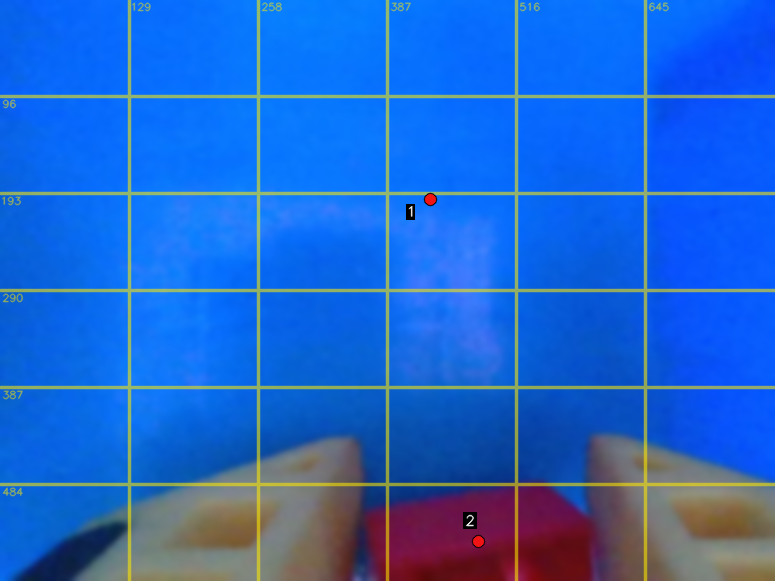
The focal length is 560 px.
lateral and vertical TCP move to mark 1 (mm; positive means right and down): [-8, -36]
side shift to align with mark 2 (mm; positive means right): 1
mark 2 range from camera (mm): 80
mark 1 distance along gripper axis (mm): 29
